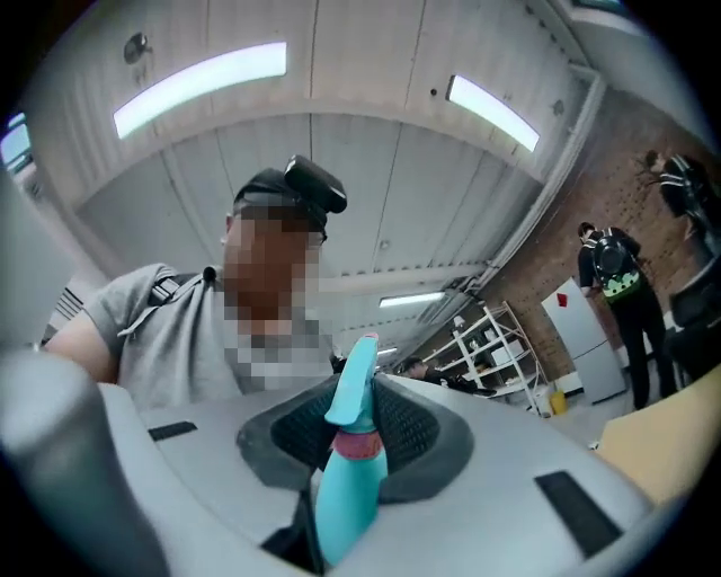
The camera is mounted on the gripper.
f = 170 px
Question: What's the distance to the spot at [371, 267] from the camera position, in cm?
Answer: Depth: 246.3 centimetres.

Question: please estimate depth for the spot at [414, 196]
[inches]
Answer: I'd say 65.4 inches.

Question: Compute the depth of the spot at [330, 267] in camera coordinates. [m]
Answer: The camera is 2.265 metres from the spot at [330, 267].

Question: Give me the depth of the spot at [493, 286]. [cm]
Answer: Roughly 281.8 centimetres from the viewpoint.

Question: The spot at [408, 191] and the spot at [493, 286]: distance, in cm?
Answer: About 262.0 centimetres apart.

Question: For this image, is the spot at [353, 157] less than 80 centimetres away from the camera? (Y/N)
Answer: N.

